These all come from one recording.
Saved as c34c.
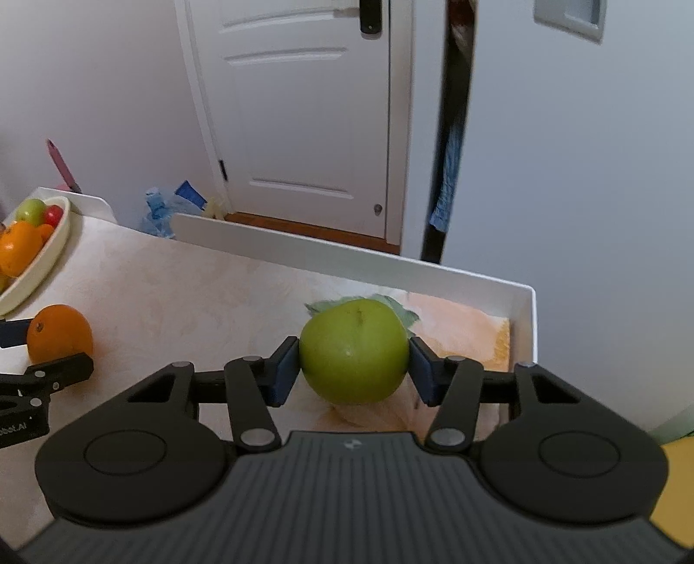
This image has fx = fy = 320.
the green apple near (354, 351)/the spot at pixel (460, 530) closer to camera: The spot at pixel (460, 530)
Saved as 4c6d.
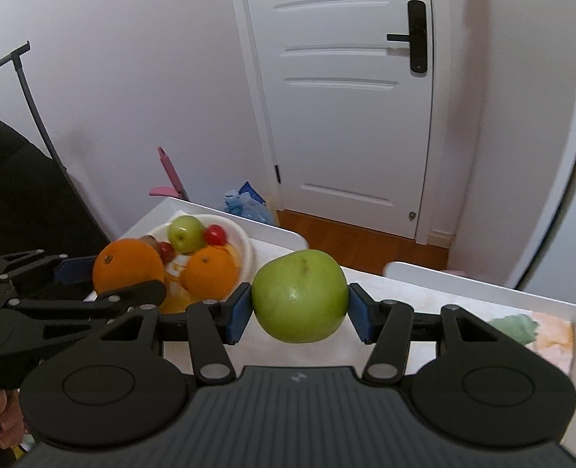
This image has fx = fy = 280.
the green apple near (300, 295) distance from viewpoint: 114 mm
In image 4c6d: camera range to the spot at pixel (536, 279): 283 mm
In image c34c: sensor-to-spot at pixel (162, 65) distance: 879 mm
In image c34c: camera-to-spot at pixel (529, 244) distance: 232 mm
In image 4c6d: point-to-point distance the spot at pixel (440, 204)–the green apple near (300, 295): 1238 mm
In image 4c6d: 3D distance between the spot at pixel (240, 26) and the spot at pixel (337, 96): 546 mm
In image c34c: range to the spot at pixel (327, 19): 765 mm
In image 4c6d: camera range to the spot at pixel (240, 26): 1003 mm
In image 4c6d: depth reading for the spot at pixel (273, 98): 1210 mm
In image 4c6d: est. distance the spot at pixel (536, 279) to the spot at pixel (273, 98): 1230 mm
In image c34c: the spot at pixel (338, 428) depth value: 154 mm
